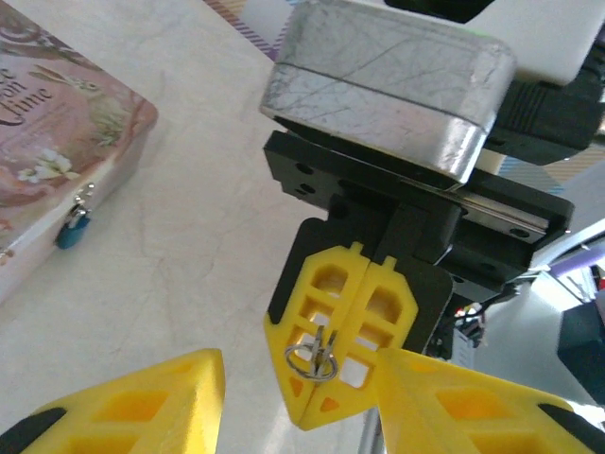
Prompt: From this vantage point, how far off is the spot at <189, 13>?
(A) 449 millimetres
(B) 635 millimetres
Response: (B) 635 millimetres

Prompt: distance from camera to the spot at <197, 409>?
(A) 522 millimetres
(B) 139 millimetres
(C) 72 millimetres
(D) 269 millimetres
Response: (C) 72 millimetres

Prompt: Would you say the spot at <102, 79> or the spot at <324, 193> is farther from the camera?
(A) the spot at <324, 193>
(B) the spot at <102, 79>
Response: (B) the spot at <102, 79>

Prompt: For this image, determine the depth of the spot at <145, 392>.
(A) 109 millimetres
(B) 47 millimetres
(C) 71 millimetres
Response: (C) 71 millimetres

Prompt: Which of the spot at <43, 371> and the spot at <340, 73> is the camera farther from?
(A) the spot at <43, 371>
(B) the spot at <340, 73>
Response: (A) the spot at <43, 371>

